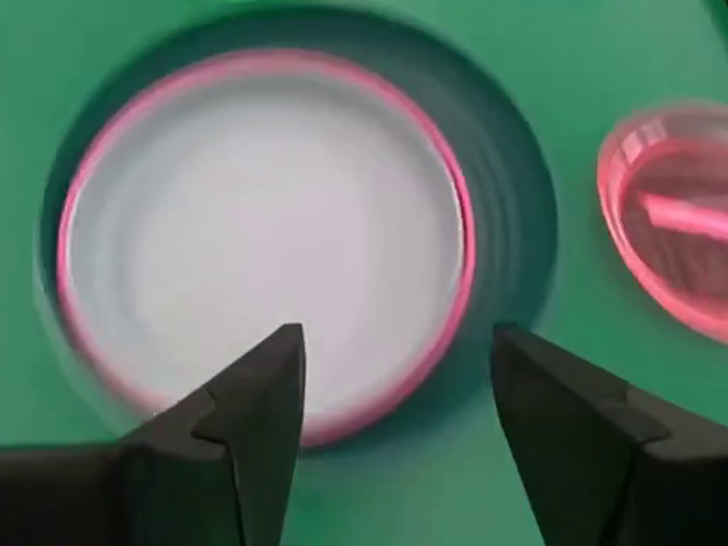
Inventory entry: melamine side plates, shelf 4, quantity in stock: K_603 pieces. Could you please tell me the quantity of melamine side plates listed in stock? K_603 pieces
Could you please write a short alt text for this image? Dark gripper jaws above a pink-rimmed whitish plate on a green surface.
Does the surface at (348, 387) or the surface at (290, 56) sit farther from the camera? The surface at (290, 56).
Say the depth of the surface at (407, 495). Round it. Approximately 9 inches.
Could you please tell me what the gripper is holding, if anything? The gripper's jaws are open and don't appear to be holding anything.
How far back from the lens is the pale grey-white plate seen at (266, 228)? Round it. Approximately 9 inches.
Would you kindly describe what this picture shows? A blurry close-up shows a round, pale plate-like item with a pink rim on a green surface, a pink see-through container at the right, and two dark gripper jaws at the bottom.
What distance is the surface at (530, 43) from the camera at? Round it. Approximately 13 inches.
